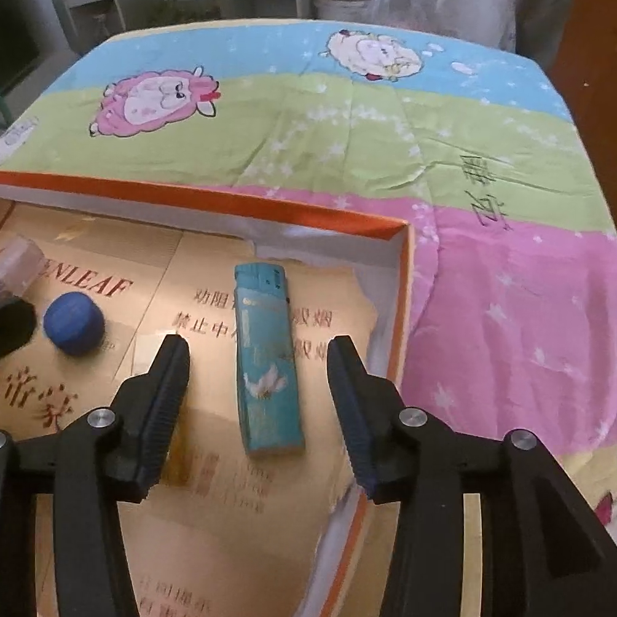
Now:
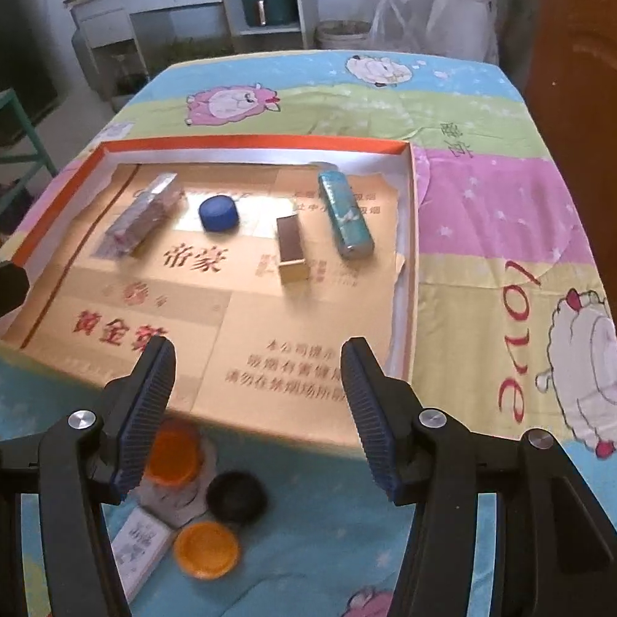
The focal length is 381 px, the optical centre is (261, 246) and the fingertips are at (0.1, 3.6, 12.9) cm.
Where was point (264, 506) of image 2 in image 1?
out of view
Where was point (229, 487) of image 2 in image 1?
out of view
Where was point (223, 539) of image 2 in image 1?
out of view
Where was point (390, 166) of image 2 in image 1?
[370, 255]
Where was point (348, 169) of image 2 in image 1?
[298, 250]
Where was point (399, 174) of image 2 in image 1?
[384, 270]
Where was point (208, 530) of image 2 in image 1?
out of view
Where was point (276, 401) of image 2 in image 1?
out of view
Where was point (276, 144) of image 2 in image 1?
[185, 200]
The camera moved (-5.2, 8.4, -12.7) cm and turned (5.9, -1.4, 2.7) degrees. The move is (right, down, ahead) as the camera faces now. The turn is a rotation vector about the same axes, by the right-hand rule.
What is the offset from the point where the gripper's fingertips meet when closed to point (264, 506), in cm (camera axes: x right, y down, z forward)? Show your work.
Match in image 1: out of view, so can't triangulate
Estimated depth: about 15.0 cm
Right of the camera: about 0.2 cm
Down from the camera: about 12.3 cm
From the fingertips = (right, down, depth) - fingertips = (0.2, 12.3, 15.0) - (0.1, 3.6, 12.9) = (0.1, 8.7, 2.1) cm
Would the fingertips close on that exact spot? no
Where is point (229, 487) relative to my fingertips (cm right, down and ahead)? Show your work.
Match in image 1: out of view, so can't triangulate
Estimated depth: about 15.8 cm
Right of the camera: about -1.5 cm
Down from the camera: about 11.7 cm
From the fingertips = (right, down, depth) - fingertips = (-1.5, 11.7, 15.8) - (0.1, 3.6, 12.9) = (-1.6, 8.1, 2.9) cm
Would the fingertips close on that exact spot? no
